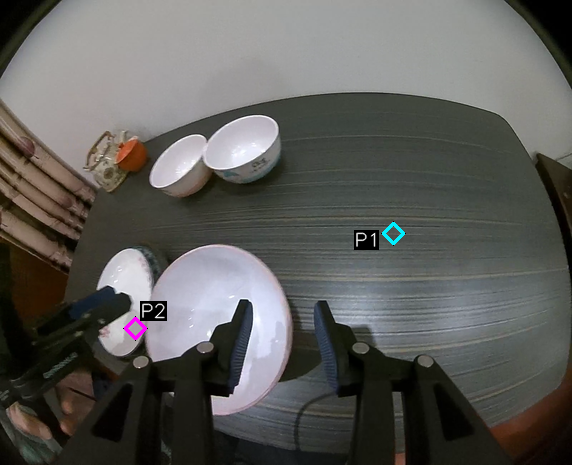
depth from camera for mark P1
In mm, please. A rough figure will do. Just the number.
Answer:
232
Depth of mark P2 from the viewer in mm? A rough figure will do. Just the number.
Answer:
255
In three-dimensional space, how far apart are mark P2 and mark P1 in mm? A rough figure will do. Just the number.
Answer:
374
